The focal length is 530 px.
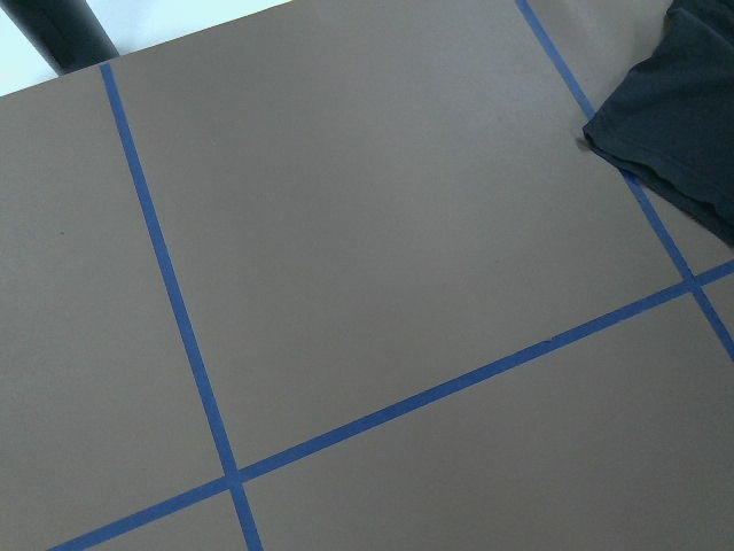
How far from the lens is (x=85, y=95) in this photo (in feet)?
1.63

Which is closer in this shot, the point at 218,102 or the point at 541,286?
the point at 541,286

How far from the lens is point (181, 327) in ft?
1.43

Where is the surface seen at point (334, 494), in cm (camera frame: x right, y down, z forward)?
(-2.5, 16.1, 40.0)

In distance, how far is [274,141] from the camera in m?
0.48

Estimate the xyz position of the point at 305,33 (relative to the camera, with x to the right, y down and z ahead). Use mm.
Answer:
(-60, -237, 516)

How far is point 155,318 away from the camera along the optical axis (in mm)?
437

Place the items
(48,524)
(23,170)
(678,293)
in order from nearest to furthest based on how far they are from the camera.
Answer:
(48,524), (678,293), (23,170)

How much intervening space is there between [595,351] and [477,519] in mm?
161

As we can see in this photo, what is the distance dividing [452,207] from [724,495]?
0.30 meters

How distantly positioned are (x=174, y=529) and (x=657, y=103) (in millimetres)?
546

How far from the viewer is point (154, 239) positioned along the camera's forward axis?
0.46 meters

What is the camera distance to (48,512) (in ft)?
1.30

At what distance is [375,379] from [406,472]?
73 millimetres

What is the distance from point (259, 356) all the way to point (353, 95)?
25.3cm

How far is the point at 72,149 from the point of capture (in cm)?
48.0

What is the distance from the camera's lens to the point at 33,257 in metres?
0.45

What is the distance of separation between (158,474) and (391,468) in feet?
0.58

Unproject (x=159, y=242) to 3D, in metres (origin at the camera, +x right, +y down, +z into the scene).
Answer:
(-0.177, -0.031, 0.456)

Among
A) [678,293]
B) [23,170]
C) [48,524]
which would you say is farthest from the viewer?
[23,170]

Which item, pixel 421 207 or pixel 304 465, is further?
pixel 421 207

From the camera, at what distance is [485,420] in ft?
1.36

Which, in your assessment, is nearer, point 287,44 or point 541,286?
point 541,286
